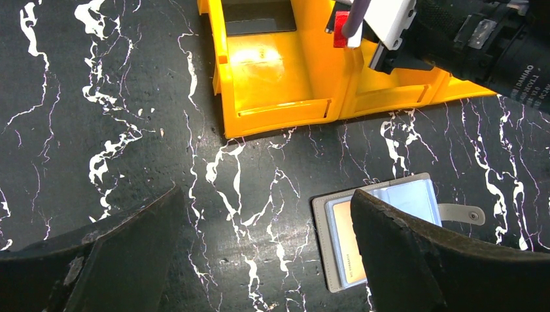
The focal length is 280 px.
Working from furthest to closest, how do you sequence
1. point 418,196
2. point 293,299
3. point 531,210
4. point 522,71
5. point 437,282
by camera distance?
point 531,210
point 418,196
point 293,299
point 522,71
point 437,282

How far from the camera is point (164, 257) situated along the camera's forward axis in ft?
0.404

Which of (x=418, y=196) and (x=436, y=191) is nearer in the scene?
(x=418, y=196)

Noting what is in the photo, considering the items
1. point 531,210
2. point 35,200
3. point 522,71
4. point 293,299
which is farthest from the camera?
point 531,210

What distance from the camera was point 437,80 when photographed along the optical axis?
0.310 metres

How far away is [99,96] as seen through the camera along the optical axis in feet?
0.887

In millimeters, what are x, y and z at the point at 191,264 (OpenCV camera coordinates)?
(-83, 107, 275)

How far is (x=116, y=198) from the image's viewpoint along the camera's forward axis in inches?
10.42

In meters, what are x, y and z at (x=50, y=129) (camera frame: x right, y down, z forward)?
(-0.209, -0.025, 0.256)

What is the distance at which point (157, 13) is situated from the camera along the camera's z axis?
0.962ft

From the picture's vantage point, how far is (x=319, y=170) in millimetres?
321

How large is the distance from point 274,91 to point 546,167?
16.45 inches

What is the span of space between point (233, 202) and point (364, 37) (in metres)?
0.193

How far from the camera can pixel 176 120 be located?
0.287 metres

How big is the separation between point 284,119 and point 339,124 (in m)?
0.084

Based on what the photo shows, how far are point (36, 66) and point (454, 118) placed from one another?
48.2cm

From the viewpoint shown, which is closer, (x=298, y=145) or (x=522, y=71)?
(x=522, y=71)

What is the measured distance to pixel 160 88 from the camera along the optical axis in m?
0.286

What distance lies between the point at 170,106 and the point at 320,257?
0.227 meters

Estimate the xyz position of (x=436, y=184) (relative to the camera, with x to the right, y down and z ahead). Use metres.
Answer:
(0.206, 0.036, 0.361)

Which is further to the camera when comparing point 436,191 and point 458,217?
point 436,191

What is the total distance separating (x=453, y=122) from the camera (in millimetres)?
379

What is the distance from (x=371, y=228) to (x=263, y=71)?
23.6 centimetres
